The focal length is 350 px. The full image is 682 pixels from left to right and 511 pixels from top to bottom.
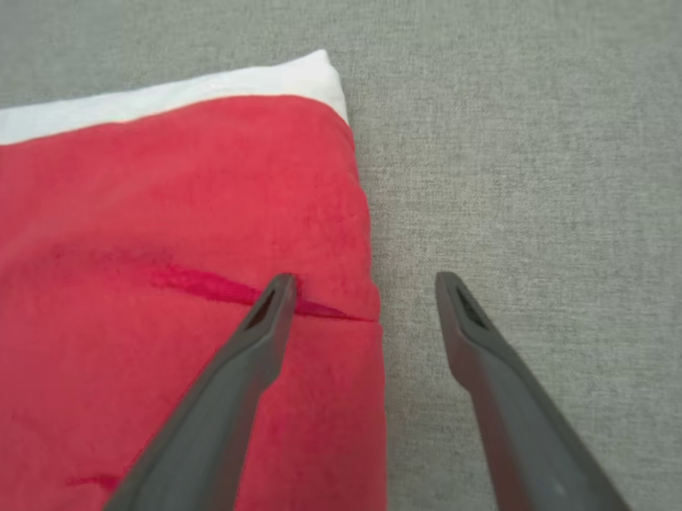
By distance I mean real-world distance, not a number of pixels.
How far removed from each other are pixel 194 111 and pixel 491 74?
0.401 feet

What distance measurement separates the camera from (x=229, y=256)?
0.11 m

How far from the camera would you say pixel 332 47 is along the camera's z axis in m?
0.17

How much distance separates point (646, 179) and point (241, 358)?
157mm

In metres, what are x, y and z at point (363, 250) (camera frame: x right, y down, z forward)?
(0.007, -0.001, 0.112)

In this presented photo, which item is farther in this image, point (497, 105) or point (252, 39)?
point (252, 39)

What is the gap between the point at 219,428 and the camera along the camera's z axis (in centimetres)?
6.4

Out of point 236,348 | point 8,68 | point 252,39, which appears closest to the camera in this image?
point 236,348

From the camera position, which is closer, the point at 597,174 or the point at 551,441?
the point at 551,441

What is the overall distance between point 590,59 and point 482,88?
48mm

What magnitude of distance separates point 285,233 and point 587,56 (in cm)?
15.0

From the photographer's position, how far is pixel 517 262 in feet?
0.43

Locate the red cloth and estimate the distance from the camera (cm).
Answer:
(131, 284), 10.8 cm

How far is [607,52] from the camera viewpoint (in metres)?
0.14

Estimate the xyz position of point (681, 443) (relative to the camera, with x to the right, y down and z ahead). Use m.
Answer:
(0.115, 0.064, 0.111)

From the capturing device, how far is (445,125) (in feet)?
0.48

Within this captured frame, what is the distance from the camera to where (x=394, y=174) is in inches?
5.69

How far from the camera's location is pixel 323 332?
105 mm
